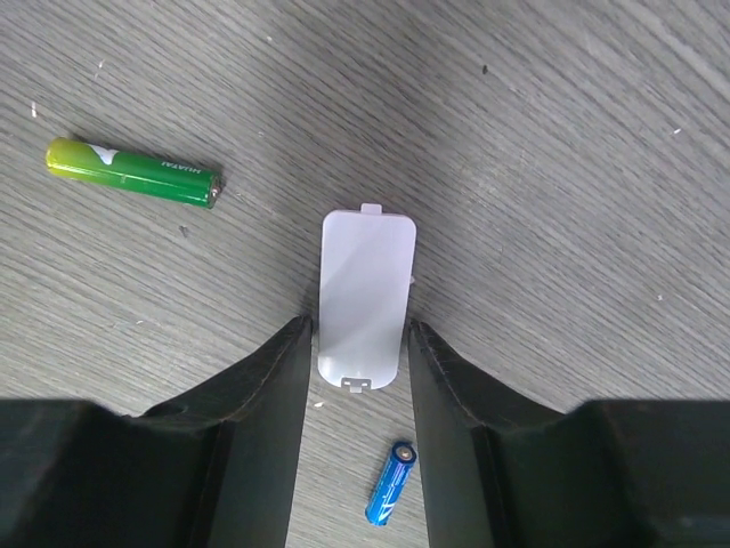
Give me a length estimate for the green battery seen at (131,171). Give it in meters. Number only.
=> 0.044
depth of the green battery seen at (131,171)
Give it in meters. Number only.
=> 0.116
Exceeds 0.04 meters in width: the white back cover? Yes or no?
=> no
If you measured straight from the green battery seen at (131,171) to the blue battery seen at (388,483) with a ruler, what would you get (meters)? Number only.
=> 0.144
